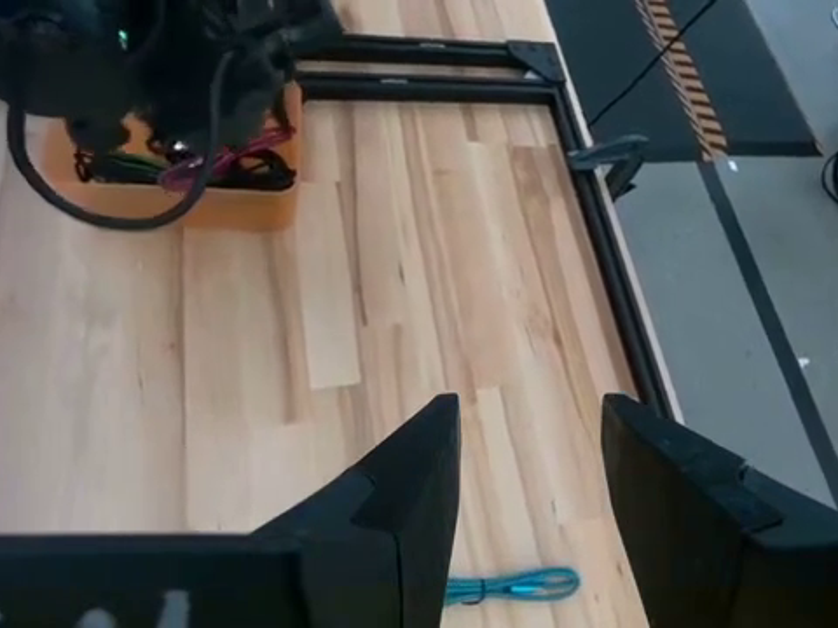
[request] Test item: indicate whether the orange bin at pixel (x=234, y=210) is located left or right of the gripper. Answer in JSON.
[reply] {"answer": "left"}
[request] Suppose you drive the end effector forward by 21 cm. Would you still come up short of the orange bin at pixel (x=234, y=210)? Answer in JSON.
[reply] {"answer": true}
